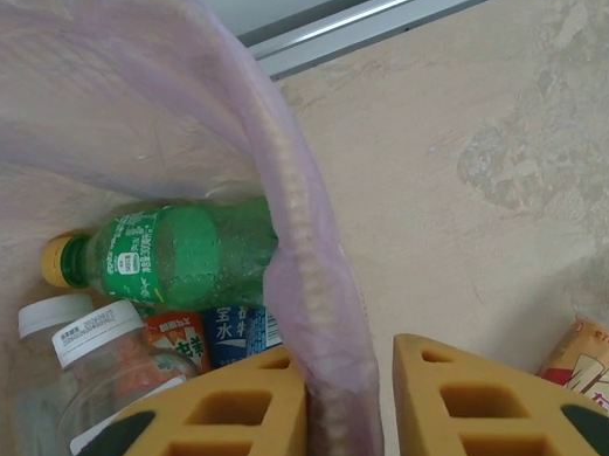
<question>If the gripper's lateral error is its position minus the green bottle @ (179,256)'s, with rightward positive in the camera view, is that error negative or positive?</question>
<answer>Positive.</answer>
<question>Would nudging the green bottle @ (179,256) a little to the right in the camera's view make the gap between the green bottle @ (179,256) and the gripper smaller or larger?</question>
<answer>Smaller.</answer>
